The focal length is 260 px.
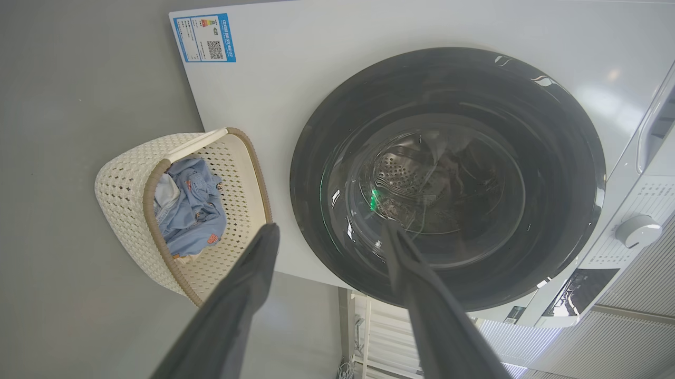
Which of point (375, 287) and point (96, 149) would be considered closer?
point (96, 149)

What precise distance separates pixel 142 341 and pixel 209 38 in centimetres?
50.1

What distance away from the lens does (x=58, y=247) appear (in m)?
0.297

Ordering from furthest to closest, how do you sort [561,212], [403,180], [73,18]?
[403,180] > [561,212] > [73,18]

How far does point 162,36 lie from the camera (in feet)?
1.293

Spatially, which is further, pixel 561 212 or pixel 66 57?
pixel 561 212

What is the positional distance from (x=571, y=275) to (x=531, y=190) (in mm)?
195

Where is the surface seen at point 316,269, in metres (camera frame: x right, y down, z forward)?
(-0.046, 0.202, 0.610)

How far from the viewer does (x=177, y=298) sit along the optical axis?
0.495 m

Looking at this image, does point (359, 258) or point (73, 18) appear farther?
point (359, 258)

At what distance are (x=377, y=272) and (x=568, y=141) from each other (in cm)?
36.5

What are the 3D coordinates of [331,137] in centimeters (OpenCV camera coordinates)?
(-0.7, -6.8, 38.4)

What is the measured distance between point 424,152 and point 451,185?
0.081 m

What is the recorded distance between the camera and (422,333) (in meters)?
0.068

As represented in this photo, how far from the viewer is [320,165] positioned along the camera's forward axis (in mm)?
412

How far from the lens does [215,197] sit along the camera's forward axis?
0.482 m

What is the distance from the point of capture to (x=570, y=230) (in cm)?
36.3

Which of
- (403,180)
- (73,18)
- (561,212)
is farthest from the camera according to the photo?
(403,180)

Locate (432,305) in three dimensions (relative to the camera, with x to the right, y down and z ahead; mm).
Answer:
(26, 32, 69)

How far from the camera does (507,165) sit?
0.391 m

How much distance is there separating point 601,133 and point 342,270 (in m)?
0.452

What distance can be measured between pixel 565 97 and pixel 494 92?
7.7 cm

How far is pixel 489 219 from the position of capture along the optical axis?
451 millimetres
